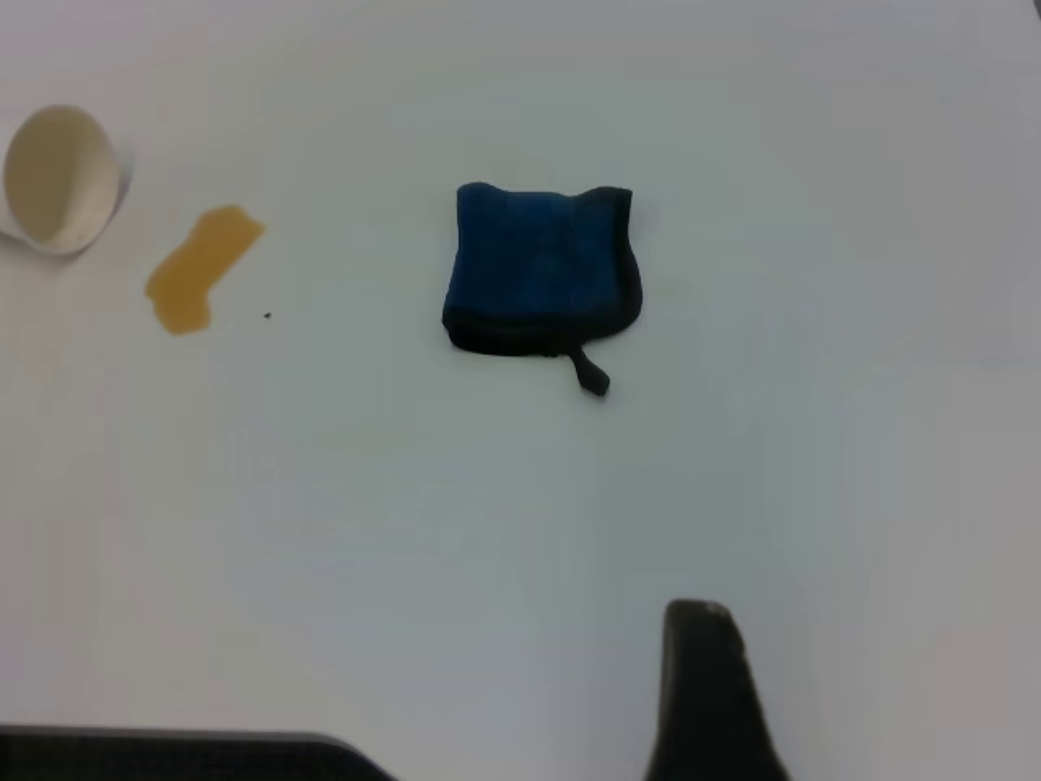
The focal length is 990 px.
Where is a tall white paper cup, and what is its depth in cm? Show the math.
Pixel: (59, 194)
Endpoints: (60, 106), (60, 253)
Apparent size = 253 − 106 = 147 px
Physical size ≈ 9.0 cm
Depth = focal length × physical size ÷ apparent size = 990 × 9.0 ÷ 147 = 60.6 cm
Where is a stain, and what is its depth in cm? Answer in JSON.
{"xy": [225, 231], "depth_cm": 63.4}
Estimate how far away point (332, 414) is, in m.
0.554
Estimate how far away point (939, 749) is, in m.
0.444
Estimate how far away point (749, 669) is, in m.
0.466
